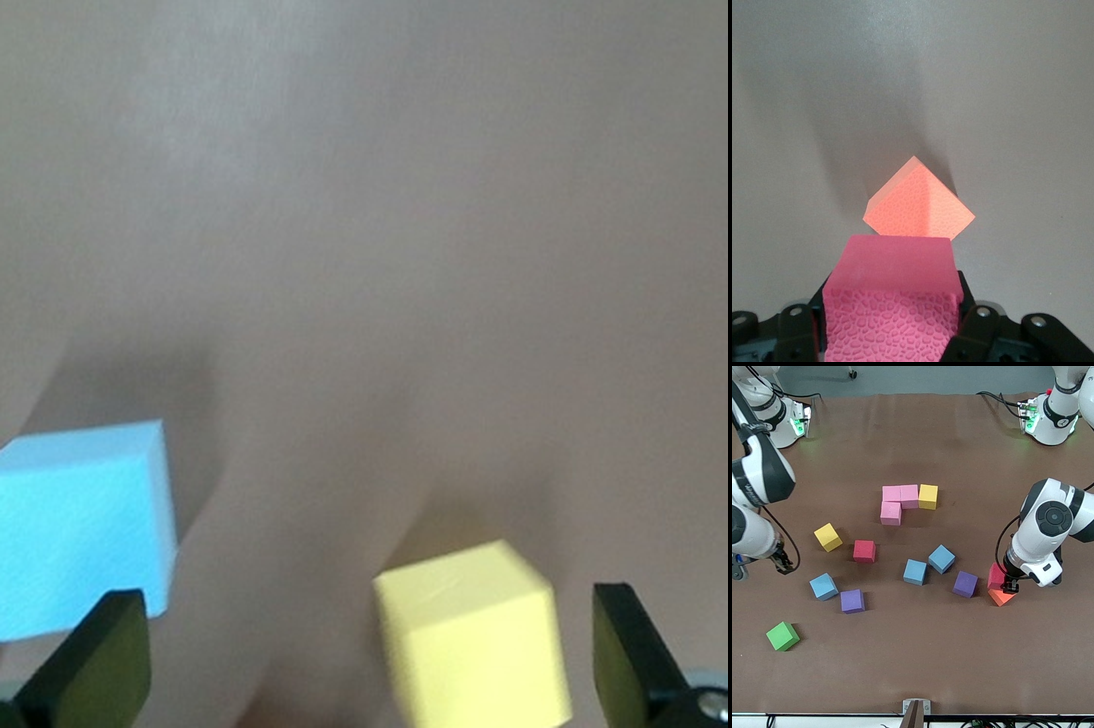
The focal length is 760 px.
Depth of the yellow cube @ (470, 651) from the viewer in centimeters? Digits only.
30.9
Please determine how far apart the surface at (463, 195) and the yellow cube @ (470, 651) are. (in centimeters) Digits only.
19.8
what is distance of the surface at (349, 314) to the camera
(in centimeters) Digits only.
34.3
Give me the depth of the surface at (727, 392). (in centimeters) Digits only.
38.0
